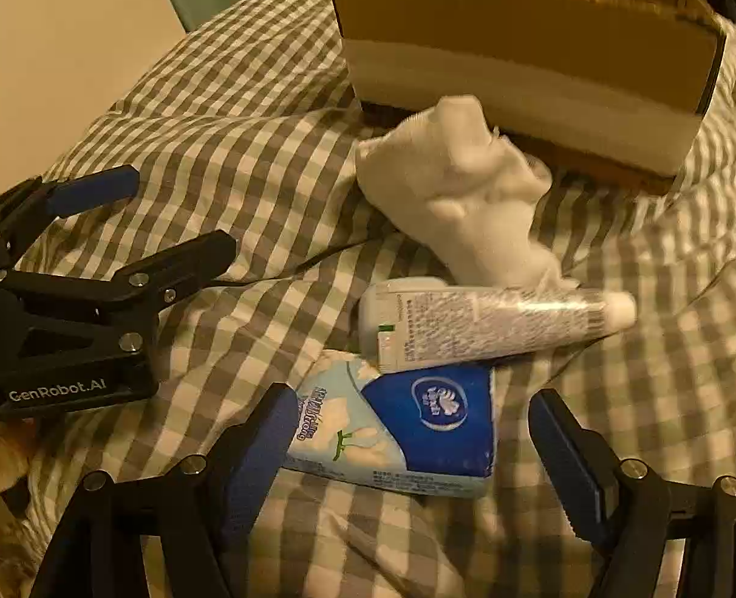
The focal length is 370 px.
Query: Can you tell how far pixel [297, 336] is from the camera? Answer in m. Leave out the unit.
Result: 0.175
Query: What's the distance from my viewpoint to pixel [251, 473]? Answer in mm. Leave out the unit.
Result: 79
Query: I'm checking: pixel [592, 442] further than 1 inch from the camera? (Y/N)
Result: Y.
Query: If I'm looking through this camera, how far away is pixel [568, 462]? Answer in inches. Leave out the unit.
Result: 3.0
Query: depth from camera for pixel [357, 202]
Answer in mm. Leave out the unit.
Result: 198
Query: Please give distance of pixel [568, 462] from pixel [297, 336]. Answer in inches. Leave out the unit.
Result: 5.1
